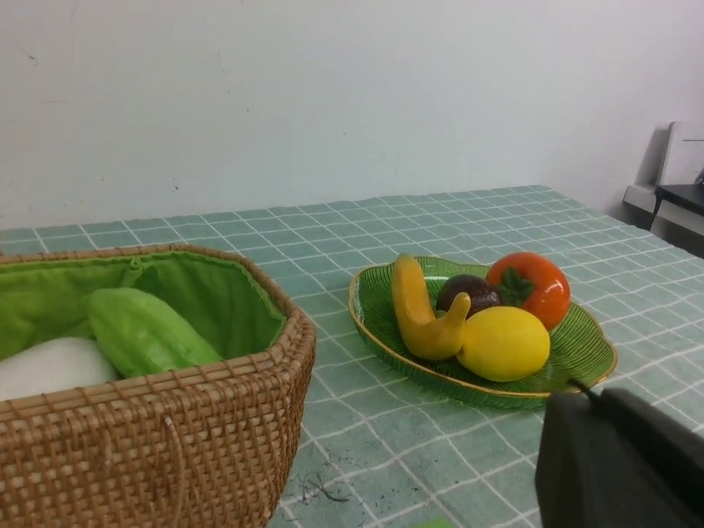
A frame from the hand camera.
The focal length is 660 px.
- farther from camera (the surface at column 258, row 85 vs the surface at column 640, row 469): the surface at column 258, row 85
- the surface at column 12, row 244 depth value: 703 mm
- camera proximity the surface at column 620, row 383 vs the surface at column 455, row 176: the surface at column 620, row 383
